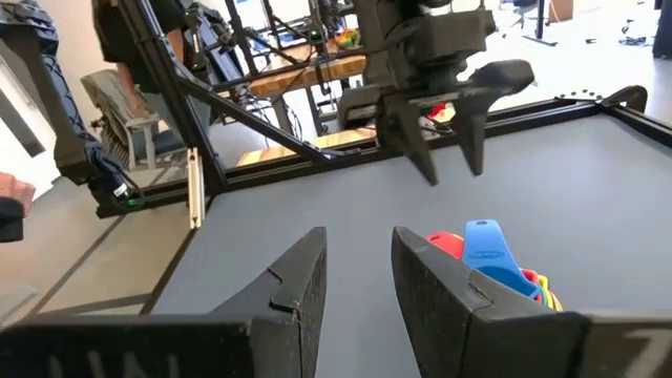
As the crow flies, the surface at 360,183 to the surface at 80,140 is 56.3cm.
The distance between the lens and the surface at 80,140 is 67.1cm.
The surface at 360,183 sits 63.4cm from the camera.
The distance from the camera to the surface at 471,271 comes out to 7.5cm.
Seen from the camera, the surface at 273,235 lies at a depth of 54.4cm.
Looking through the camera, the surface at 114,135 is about 269.8cm away.
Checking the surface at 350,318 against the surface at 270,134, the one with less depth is the surface at 350,318.
